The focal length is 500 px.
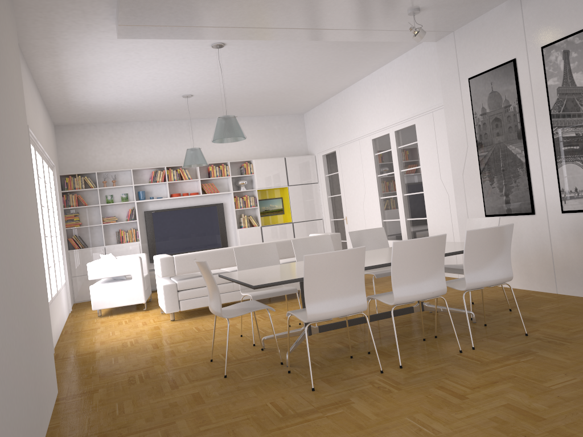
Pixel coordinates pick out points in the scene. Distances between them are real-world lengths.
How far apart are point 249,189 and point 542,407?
8.92 m

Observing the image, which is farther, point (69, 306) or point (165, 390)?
point (69, 306)

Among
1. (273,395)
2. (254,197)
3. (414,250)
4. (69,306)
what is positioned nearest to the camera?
(273,395)

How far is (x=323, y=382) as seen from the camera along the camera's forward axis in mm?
3589

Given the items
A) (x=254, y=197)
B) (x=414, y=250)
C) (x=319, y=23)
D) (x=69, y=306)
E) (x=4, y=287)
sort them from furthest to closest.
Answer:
(x=254, y=197)
(x=69, y=306)
(x=319, y=23)
(x=414, y=250)
(x=4, y=287)

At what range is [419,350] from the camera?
4068 millimetres

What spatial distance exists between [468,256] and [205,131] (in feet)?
26.5

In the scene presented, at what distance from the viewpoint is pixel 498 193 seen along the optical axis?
6.14m

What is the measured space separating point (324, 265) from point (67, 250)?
7.61m

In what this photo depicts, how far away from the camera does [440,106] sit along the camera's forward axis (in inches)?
283

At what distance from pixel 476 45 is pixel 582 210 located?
242cm

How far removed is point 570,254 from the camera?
209 inches

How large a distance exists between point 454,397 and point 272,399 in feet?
3.82

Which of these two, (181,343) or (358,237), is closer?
(181,343)

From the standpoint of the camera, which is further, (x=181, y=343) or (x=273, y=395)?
(x=181, y=343)

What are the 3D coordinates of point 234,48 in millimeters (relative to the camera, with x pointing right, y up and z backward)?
(-764, 2135, -6738)

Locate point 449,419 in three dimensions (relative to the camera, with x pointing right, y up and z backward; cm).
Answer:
(86, -115, -276)

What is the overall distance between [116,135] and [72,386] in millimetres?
7085

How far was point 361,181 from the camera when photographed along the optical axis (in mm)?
9644

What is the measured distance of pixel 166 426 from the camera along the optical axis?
10.3ft

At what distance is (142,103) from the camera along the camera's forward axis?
907 centimetres

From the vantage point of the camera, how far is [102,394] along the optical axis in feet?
12.8

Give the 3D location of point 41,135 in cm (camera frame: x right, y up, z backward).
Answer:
(-356, 103, -720)
